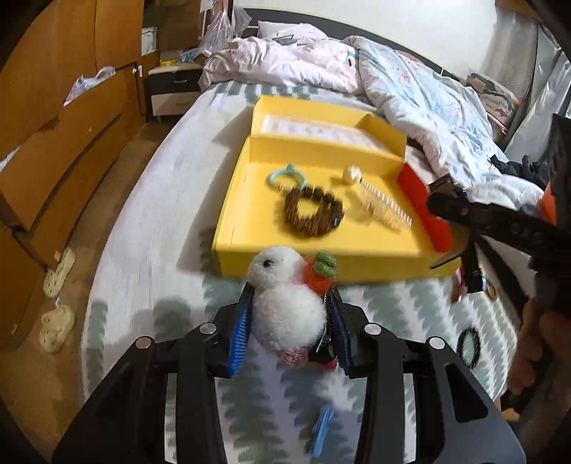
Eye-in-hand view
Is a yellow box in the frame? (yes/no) Yes
